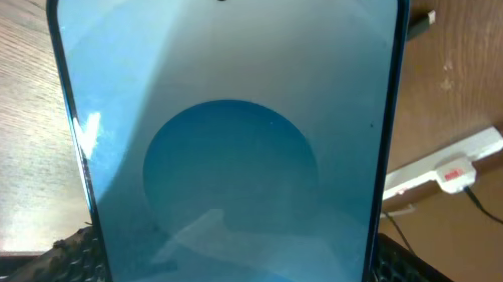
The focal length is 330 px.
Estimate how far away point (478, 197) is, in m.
0.774
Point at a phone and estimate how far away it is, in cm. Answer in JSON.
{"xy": [228, 61], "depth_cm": 7.2}
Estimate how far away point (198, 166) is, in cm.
8.2
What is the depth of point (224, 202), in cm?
8.5
